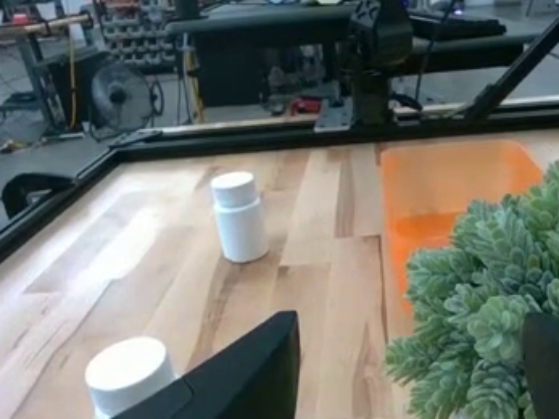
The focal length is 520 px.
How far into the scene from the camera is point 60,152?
3.326 metres

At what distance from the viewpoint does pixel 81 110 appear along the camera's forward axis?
135.83 inches

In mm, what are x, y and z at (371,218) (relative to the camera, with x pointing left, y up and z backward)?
(-90, -9, -502)

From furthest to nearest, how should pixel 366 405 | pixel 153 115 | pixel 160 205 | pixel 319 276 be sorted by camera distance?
pixel 153 115 → pixel 160 205 → pixel 319 276 → pixel 366 405

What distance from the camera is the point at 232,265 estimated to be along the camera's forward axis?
0.474m

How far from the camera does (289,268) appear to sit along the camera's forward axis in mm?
451

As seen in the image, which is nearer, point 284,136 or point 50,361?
point 50,361

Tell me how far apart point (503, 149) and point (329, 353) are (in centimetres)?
25.5

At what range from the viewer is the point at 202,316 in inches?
16.22

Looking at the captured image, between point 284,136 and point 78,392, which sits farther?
point 284,136

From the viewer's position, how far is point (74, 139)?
3.480 meters

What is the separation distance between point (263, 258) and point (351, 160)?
215 millimetres

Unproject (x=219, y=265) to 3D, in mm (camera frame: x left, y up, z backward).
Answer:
(51, -50, -478)

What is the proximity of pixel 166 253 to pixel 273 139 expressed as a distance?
0.262 meters

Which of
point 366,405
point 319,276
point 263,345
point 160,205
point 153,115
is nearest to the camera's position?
point 263,345

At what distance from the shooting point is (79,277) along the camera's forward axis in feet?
1.629

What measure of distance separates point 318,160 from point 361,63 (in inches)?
5.92

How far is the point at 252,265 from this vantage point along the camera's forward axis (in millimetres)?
469

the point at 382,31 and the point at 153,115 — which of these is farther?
the point at 153,115

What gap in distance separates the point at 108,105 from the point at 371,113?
2881mm

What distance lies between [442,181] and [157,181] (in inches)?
14.46

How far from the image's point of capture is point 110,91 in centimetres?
332.2

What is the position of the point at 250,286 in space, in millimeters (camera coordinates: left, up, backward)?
(22, -64, -440)
